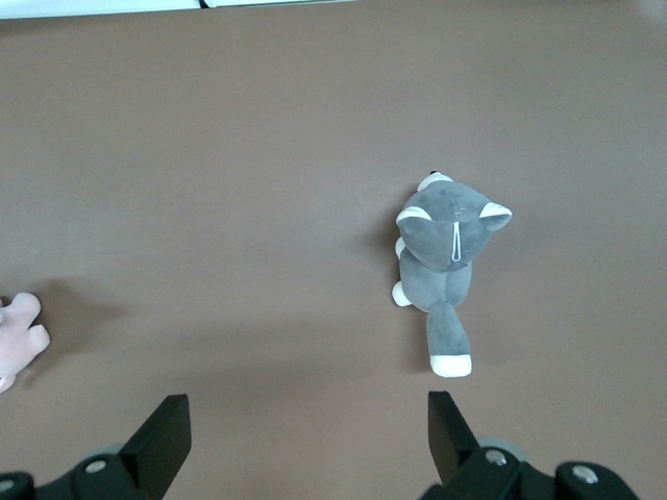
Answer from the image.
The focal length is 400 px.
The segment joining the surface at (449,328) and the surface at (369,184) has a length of 25.1 cm.
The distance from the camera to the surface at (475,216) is 48.2 cm.
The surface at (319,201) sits 63.3 cm from the camera.
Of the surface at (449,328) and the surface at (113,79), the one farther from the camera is the surface at (113,79).
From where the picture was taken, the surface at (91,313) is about 62.7 cm away.
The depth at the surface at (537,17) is 63.9 cm.
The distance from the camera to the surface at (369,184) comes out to 63.5 cm.
